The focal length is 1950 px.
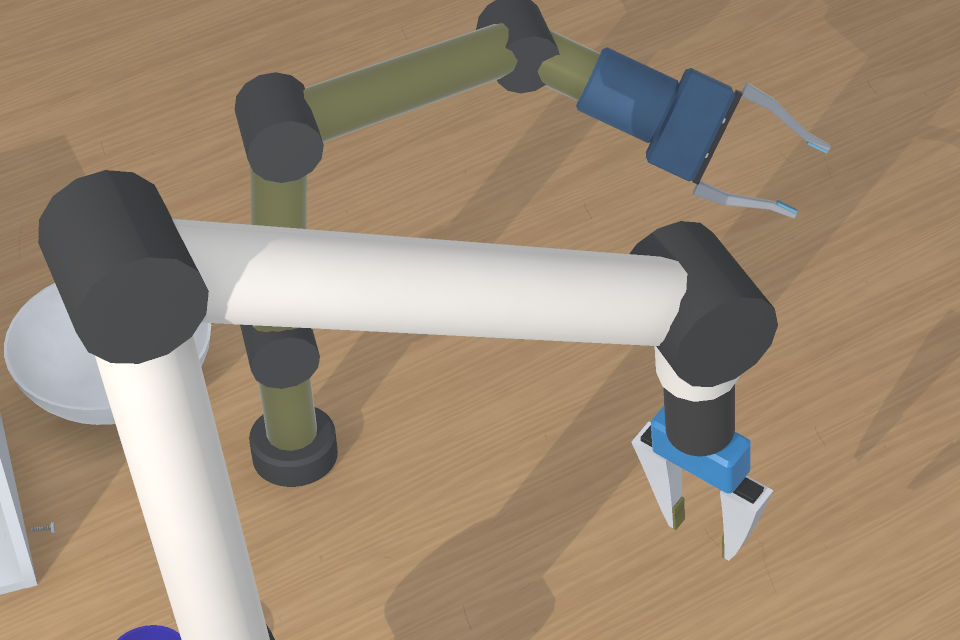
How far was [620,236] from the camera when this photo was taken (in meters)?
2.024

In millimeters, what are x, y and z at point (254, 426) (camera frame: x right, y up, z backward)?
(-208, -98, -1796)

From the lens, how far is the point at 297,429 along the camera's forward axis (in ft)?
5.759

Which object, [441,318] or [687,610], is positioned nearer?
[441,318]

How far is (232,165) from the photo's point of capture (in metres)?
2.126

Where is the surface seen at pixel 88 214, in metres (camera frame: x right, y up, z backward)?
(-0.216, 0.058, -1.072)

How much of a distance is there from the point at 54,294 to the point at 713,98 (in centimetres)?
67.2

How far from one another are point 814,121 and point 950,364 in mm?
390

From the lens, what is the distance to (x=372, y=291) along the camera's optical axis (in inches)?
44.75

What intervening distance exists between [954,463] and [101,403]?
2.636ft

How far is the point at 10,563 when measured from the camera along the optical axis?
5.636ft

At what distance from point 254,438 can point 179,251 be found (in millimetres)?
735

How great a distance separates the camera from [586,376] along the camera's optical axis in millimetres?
1879

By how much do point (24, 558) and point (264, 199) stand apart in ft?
1.283

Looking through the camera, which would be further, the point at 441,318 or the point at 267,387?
the point at 267,387

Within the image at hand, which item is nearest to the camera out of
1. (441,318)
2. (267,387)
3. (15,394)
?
(441,318)

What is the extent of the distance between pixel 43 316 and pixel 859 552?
80.9 centimetres

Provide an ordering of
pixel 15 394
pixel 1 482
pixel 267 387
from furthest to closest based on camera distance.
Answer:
pixel 15 394 > pixel 267 387 > pixel 1 482

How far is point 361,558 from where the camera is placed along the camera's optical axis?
5.656 ft

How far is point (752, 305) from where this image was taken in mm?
1238

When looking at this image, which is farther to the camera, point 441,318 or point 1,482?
point 1,482

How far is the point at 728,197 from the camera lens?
1737mm

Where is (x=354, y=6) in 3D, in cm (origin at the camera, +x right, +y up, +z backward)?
(-15.1, 37.6, -233.7)
